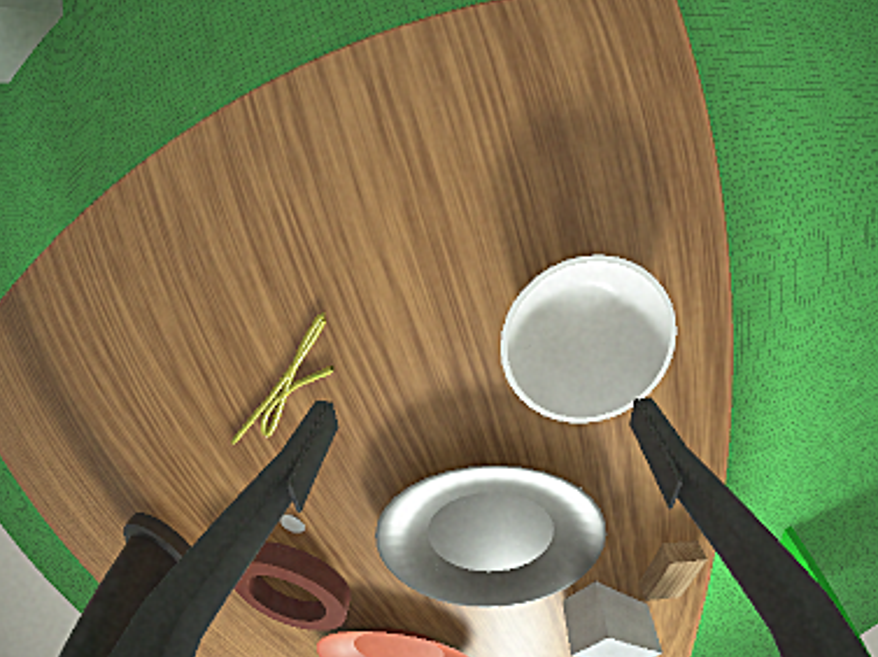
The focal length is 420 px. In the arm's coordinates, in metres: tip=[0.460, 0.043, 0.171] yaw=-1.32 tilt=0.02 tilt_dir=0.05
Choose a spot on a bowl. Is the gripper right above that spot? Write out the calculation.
Bowl: pixel (588, 338)
Going straight down, the gripper lands at: (482, 318)
Gap right in the picture ≈ 0.055 m
Gap up in the picture ≈ -0.010 m
Picture right, in the arm's axes = (cos(yaw), sin(yaw)) = (cos(-1.32), sin(-1.32)) = (0.248, -0.969)
Picture up, in the arm's axes = (-sin(yaw), cos(yaw)) = (0.969, 0.248)
Move = gap right * picture right + gap up * picture up = 0.055 * (0.248, -0.969) + (-0.010) * (0.969, 0.248) = (0.004, -0.056) m
Target = tip + move = (0.460, 0.043) + (0.004, -0.056) = (0.464, -0.013) m
Distance to move = sqrt(0.004^2 + (-0.056)^2) = 0.056 m
Lined up (within 0.02 m)? 0.056 >= 0.02, so no
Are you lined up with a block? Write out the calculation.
Block: pixel (671, 569)
Going straight down, the gripper lands at: (482, 318)
Gap right in the picture ≈ 0.150 m
Gap up in the picture ≈ -0.204 m
Picture right, in the arm's axes = (cos(yaw), sin(yaw)) = (cos(-1.32), sin(-1.32)) = (0.248, -0.969)
Picture up, in the arm's axes = (-sin(yaw), cos(yaw)) = (0.969, 0.248)
Move = gap right * picture right + gap up * picture up = 0.150 * (0.248, -0.969) + (-0.204) * (0.969, 0.248) = (-0.160, -0.196) m
Target = tip + move = (0.460, 0.043) + (-0.160, -0.196) = (0.300, -0.153) m
Distance to move = sqrt((-0.160)^2 + (-0.196)^2) = 0.253 m
Lined up (within 0.02 m)? 0.253 >= 0.02, so no
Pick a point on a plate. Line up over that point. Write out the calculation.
Plate: pixel (490, 537)
Going straight down, the gripper lands at: (482, 318)
Gap right in the picture ≈ 0.004 m
Gap up in the picture ≈ -0.163 m
Picture right, in the arm's axes = (cos(yaw), sin(yaw)) = (cos(-1.32), sin(-1.32)) = (0.248, -0.969)
Picture up, in the arm's axes = (-sin(yaw), cos(yaw)) = (0.969, 0.248)
Move = gap right * picture right + gap up * picture up = 0.004 * (0.248, -0.969) + (-0.163) * (0.969, 0.248) = (-0.157, -0.044) m
Target = tip + move = (0.460, 0.043) + (-0.157, -0.044) = (0.303, -0.001) m
Distance to move = sqrt((-0.157)^2 + (-0.044)^2) = 0.163 m
Lined up before moving (within 0.02 m)? 0.163 >= 0.02, so no
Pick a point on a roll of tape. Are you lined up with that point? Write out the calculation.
Roll of tape: pixel (303, 574)
Going straight down, the gripper lands at: (482, 318)
Gap right in the picture ≈ -0.145 m
Gap up in the picture ≈ -0.202 m
Picture right, in the arm's axes = (cos(yaw), sin(yaw)) = (cos(-1.32), sin(-1.32)) = (0.248, -0.969)
Picture up, in the arm's axes = (-sin(yaw), cos(yaw)) = (0.969, 0.248)
Move = gap right * picture right + gap up * picture up = -0.145 * (0.248, -0.969) + (-0.202) * (0.969, 0.248) = (-0.232, 0.090) m
Target = tip + move = (0.460, 0.043) + (-0.232, 0.090) = (0.228, 0.133) m
Distance to move = sqrt((-0.232)^2 + 0.090^2) = 0.249 m
Lined up (within 0.02 m)? 0.249 >= 0.02, so no
